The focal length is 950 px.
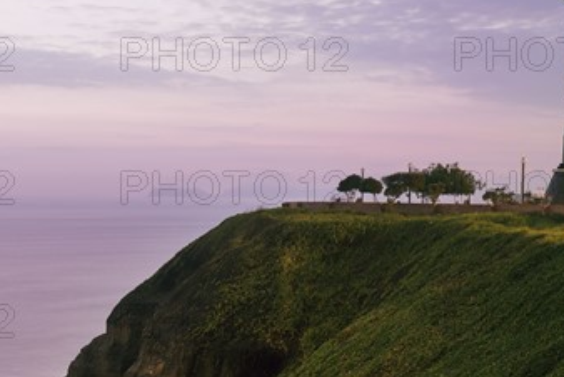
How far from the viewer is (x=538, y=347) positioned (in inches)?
1071

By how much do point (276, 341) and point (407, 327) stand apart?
12352 millimetres

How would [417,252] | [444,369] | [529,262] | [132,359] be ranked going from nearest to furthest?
[444,369] < [529,262] < [417,252] < [132,359]

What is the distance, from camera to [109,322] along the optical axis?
64.4 m

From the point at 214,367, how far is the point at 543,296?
21414mm

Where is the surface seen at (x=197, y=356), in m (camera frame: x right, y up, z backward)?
(-4.50, -8.95, -50.06)

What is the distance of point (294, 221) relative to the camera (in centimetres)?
6175

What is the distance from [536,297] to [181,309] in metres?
28.1

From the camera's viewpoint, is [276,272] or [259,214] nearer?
[276,272]

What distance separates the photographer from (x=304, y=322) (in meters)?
49.2

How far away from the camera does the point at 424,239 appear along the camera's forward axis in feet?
172

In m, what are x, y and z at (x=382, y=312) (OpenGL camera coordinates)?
(4.60, -5.67, -42.86)

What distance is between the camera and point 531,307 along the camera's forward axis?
31.9 metres

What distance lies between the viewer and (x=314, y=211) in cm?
7250

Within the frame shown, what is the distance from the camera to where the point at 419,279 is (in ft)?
148

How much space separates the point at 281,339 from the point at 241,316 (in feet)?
12.5

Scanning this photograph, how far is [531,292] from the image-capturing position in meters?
33.5

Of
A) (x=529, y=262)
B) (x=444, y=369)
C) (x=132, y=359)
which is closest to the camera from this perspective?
(x=444, y=369)

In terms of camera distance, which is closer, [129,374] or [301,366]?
[301,366]

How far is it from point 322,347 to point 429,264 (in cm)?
775

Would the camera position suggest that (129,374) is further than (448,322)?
Yes

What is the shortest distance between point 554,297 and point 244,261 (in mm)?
28657

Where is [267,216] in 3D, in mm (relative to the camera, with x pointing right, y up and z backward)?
(-1015, -1982, -67549)
